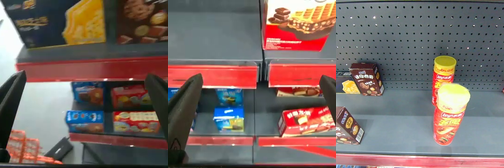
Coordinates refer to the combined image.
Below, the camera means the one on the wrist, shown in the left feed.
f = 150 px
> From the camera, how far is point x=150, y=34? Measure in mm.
263
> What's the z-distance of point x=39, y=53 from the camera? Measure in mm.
301
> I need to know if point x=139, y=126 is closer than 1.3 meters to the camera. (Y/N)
Y
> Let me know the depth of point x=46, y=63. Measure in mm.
288
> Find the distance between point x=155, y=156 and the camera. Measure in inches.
34.1
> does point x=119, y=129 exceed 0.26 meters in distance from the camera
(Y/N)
Y
